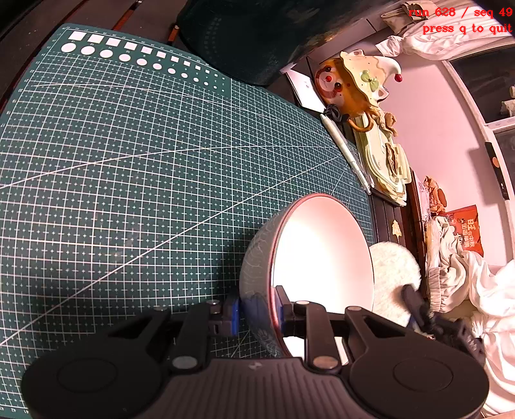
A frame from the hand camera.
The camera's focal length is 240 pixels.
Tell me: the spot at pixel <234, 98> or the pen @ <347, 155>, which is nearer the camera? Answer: The spot at pixel <234, 98>
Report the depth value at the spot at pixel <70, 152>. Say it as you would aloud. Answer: Eighty-eight millimetres
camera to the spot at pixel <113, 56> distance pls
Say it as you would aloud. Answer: One hundred five millimetres
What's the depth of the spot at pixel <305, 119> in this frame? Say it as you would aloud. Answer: Two hundred thirty-five millimetres
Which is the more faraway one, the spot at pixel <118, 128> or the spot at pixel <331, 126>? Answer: The spot at pixel <331, 126>
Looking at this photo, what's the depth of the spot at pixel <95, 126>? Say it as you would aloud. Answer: Ninety-eight millimetres
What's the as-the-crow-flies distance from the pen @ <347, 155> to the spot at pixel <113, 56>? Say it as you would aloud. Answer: Two hundred seventy millimetres
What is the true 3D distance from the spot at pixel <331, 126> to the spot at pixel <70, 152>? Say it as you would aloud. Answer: Two hundred seventy millimetres
